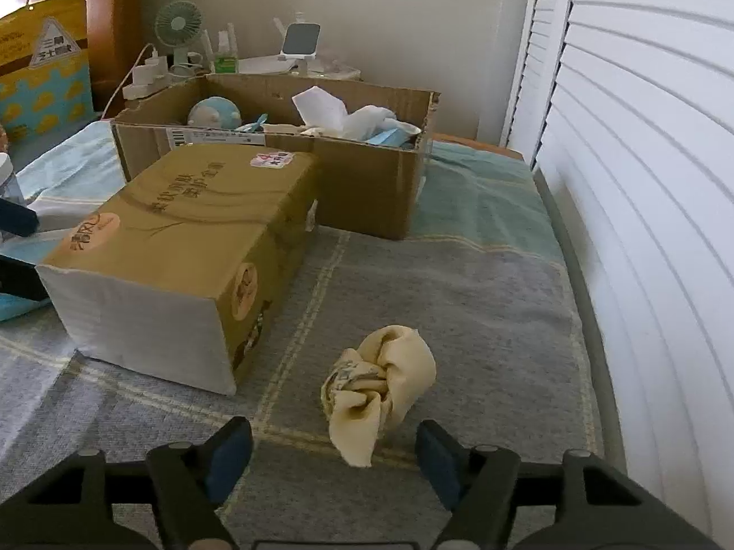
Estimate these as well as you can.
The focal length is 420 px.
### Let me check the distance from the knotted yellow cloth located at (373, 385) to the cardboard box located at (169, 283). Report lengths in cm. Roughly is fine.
As the crow flies, the knotted yellow cloth located at (373, 385) to the cardboard box located at (169, 283) is 8 centimetres.

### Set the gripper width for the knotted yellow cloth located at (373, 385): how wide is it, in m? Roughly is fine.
The width of the knotted yellow cloth located at (373, 385) is 0.03 metres.

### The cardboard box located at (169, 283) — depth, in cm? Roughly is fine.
The cardboard box located at (169, 283) lies at roughly 14 centimetres from the camera.

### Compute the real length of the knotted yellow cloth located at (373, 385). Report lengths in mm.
The real-world length of the knotted yellow cloth located at (373, 385) comes to approximately 51 millimetres.

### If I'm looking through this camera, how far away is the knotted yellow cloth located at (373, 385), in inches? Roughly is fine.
The knotted yellow cloth located at (373, 385) is at a depth of 6 inches.

